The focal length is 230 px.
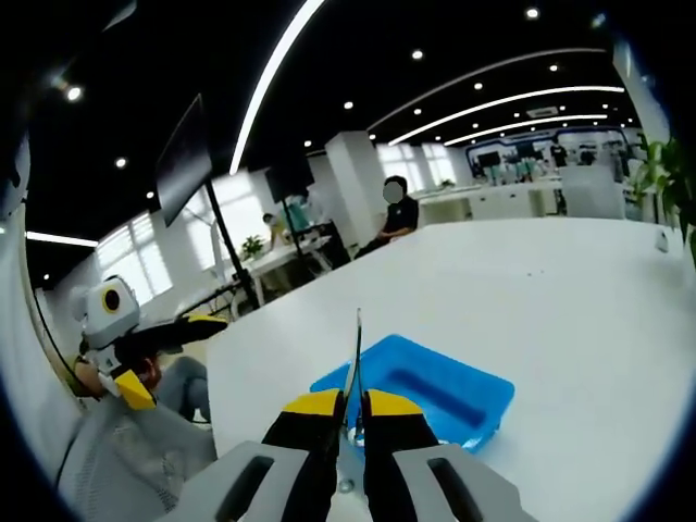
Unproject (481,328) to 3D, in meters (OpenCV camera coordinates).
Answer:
(0.190, 0.073, 0.293)

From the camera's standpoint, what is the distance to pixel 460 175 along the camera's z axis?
5064mm

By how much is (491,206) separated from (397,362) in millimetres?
2508

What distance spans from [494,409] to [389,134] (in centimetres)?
564.3

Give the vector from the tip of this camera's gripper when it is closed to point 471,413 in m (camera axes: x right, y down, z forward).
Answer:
(0.112, 0.068, 0.046)

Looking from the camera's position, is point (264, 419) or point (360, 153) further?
point (360, 153)

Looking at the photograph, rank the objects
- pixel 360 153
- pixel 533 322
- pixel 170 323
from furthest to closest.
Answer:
1. pixel 360 153
2. pixel 533 322
3. pixel 170 323

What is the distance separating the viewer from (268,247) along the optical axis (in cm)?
350.2

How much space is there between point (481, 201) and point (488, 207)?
0.357 ft

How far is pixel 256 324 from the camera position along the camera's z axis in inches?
23.75

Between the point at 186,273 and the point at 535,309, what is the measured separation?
4374 millimetres

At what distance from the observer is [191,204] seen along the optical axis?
3.24m

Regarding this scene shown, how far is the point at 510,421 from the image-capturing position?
5.72 inches

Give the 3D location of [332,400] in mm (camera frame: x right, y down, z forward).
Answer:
(-8, 50, 86)

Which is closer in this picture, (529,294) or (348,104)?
(529,294)

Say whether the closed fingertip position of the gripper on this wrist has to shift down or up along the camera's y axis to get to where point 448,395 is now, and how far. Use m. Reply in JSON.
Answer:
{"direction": "down", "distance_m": 0.060}

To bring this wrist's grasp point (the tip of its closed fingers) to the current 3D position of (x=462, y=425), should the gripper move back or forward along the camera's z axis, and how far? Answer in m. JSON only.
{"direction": "forward", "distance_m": 0.040}

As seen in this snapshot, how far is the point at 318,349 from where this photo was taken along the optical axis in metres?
0.39

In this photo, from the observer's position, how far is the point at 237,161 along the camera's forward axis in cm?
306.4

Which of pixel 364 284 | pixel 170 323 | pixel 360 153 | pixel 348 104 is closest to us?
pixel 170 323

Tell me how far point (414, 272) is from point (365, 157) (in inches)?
146.55

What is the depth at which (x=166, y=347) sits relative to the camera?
200 millimetres

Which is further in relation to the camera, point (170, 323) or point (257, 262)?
point (257, 262)

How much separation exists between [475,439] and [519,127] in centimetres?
630.1

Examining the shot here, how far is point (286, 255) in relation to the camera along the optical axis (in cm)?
207.9

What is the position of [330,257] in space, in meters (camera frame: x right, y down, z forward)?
(-0.240, -0.245, 2.624)

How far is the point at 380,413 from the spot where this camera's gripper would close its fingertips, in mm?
49
